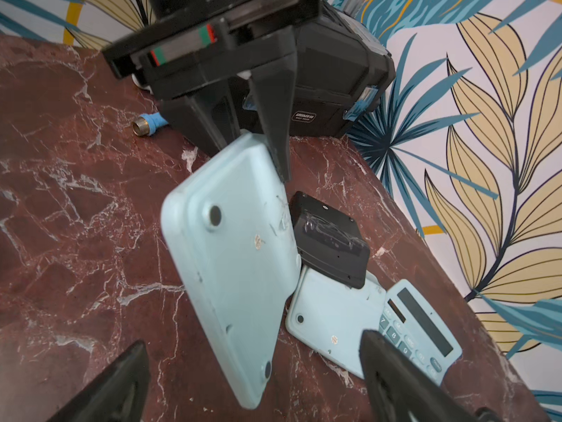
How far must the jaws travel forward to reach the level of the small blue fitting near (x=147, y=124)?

Approximately 281 millimeters

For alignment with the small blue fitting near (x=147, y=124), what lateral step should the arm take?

Left: 154 millimeters

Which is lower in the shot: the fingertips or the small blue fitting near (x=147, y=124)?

The fingertips

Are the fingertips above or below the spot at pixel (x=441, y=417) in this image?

Above

